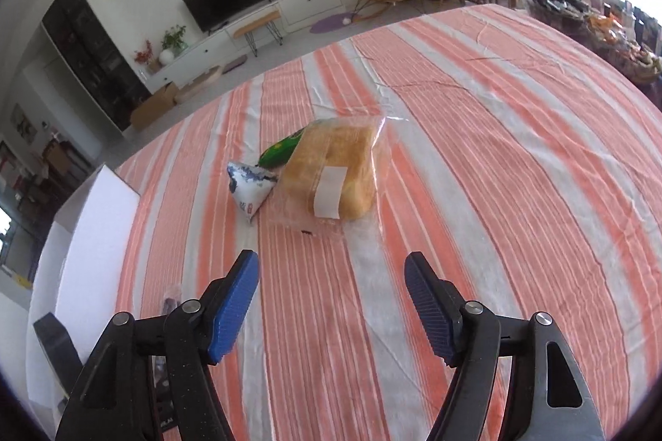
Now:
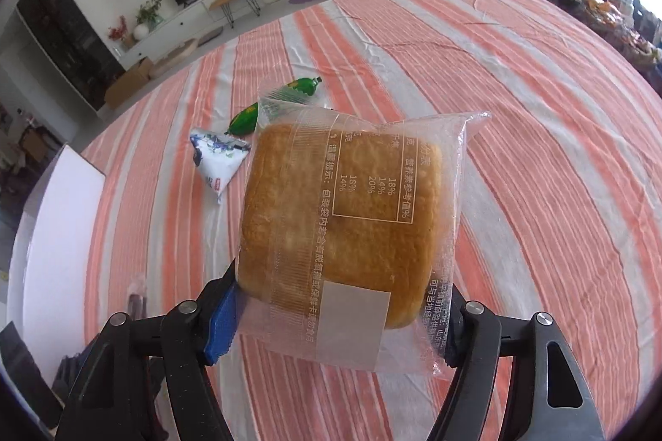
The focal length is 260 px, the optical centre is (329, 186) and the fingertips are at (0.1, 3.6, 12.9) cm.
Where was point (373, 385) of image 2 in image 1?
[371, 373]
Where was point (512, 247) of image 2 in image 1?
[493, 261]
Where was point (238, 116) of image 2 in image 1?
[267, 151]
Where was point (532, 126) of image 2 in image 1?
[519, 155]
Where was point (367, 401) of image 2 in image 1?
[366, 387]
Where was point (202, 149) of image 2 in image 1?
[237, 178]
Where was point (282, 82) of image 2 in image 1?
[305, 121]
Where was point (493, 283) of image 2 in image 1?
[475, 291]
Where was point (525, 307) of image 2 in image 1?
[504, 312]
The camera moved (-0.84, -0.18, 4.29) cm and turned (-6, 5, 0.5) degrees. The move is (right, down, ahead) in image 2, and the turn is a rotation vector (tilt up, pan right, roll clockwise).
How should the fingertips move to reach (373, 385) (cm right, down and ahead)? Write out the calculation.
Same point in image 1: (371, 373)
Lens distortion: too large to triangulate
Depth by eye ≈ 11.6 cm
Right of the camera ≈ 2.5 cm
Down from the camera ≈ 11.5 cm
Offset = (right, down, depth) - fingertips = (2.5, 11.5, 11.6) - (0.1, 3.6, 12.9) = (2.4, 7.9, -1.3) cm
Would the fingertips close on that exact spot? no
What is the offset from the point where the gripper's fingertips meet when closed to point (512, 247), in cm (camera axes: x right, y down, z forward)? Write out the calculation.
Same point in image 1: (493, 261)
Lens distortion: too large to triangulate
Depth by eye ≈ 13.2 cm
Right of the camera ≈ 11.6 cm
Down from the camera ≈ 3.8 cm
Offset = (right, down, depth) - fingertips = (11.6, 3.8, 13.2) - (0.1, 3.6, 12.9) = (11.5, 0.2, 0.3) cm
Would the fingertips close on that exact spot? no
